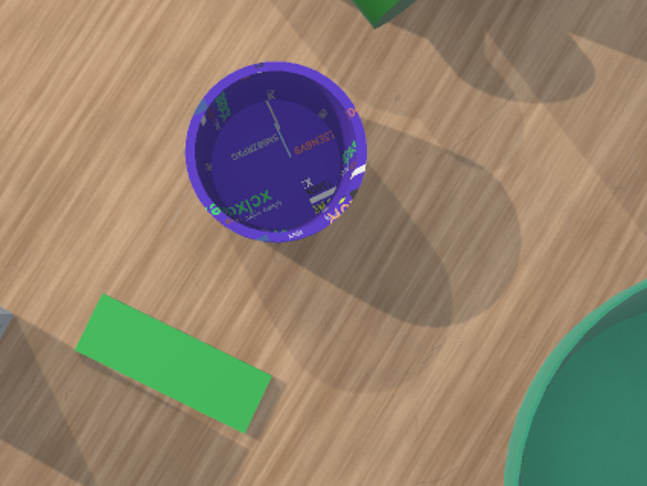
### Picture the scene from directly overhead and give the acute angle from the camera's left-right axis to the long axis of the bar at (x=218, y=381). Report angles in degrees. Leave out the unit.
25

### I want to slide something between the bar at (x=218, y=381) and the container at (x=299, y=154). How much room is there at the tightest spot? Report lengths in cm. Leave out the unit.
3.8

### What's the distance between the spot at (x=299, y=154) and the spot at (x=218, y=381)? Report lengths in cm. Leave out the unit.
7.9

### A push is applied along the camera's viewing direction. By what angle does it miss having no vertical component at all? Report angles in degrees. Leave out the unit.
86

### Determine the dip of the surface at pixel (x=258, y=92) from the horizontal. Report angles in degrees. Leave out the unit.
83

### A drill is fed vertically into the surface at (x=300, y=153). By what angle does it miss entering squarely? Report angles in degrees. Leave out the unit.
0

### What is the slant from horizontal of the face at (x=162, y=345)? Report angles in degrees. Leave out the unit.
0

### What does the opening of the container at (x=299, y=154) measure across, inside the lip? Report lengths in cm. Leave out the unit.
5.0

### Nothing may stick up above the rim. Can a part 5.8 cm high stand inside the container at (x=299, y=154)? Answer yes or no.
No

